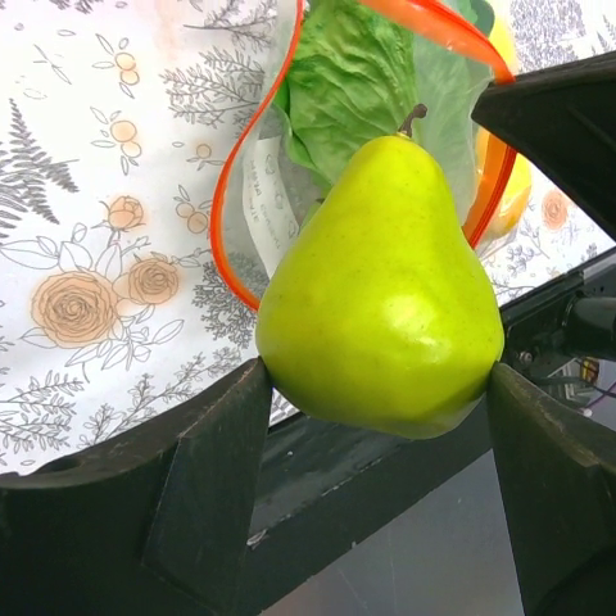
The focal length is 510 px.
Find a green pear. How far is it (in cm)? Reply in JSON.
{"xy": [380, 333], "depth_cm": 11.9}
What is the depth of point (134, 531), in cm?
6.7
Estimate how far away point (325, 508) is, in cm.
36.8
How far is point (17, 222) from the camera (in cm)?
24.7
